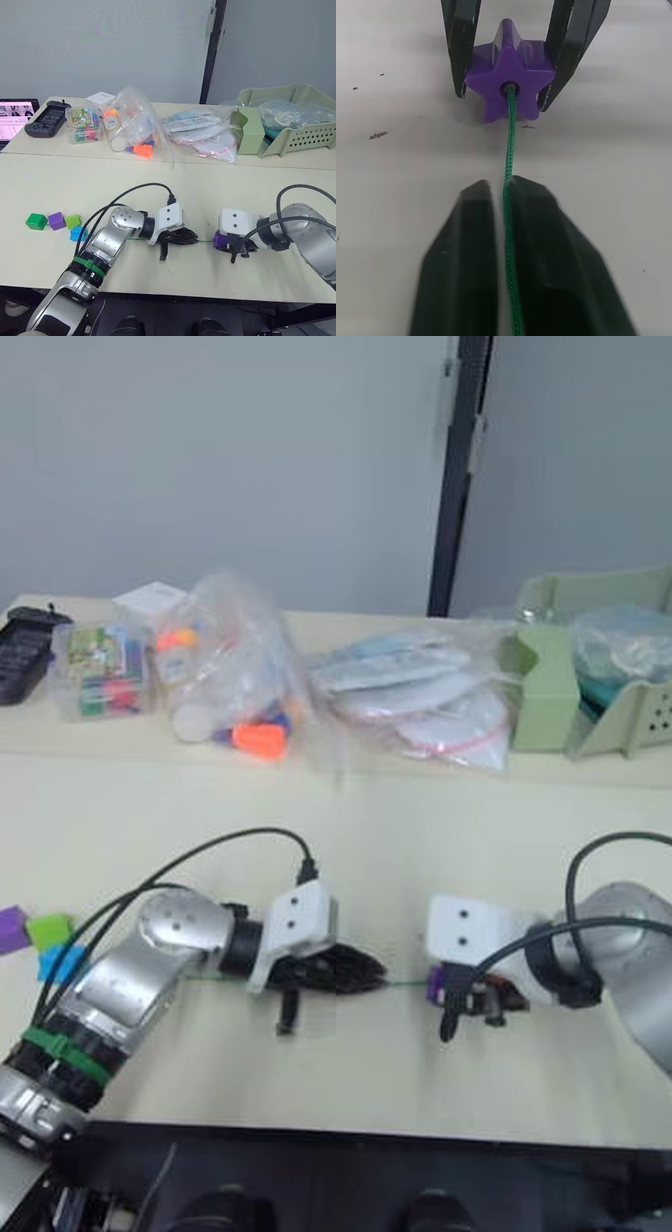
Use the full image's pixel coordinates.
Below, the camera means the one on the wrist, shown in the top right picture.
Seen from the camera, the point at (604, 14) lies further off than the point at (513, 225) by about 0.04m.
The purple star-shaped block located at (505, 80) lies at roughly 0.11m from the camera.
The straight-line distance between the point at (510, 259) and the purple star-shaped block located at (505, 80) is 0.06m.
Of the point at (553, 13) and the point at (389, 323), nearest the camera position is the point at (389, 323).
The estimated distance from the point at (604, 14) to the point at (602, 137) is 0.05m.
